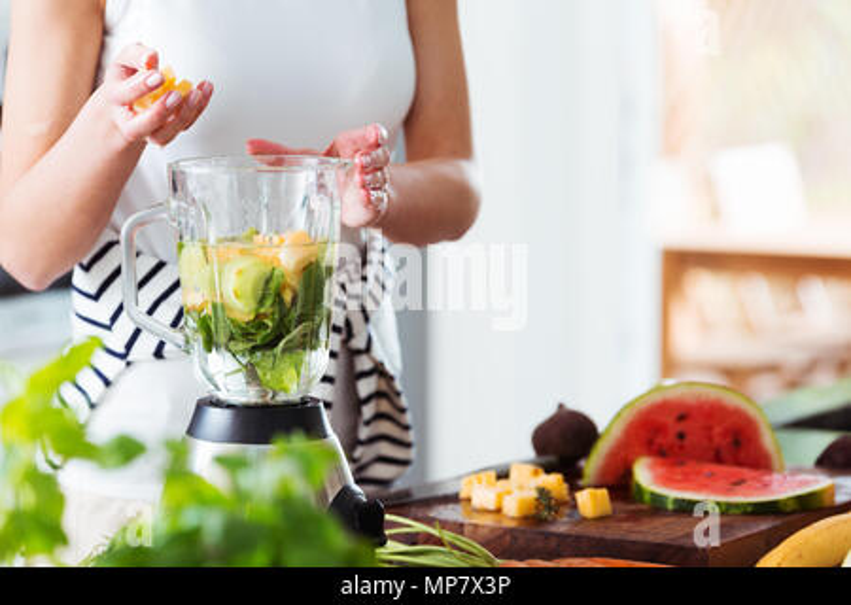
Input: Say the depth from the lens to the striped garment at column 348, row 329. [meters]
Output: Its depth is about 1.99 m.
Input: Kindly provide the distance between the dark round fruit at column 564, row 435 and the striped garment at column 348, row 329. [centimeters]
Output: Looks like 27 cm.
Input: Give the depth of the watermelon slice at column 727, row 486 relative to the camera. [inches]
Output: Around 73 in.
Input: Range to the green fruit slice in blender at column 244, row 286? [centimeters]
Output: That's 139 cm.
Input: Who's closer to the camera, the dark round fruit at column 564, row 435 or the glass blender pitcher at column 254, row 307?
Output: Should be the glass blender pitcher.
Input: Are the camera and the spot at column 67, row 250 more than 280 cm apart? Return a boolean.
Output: false
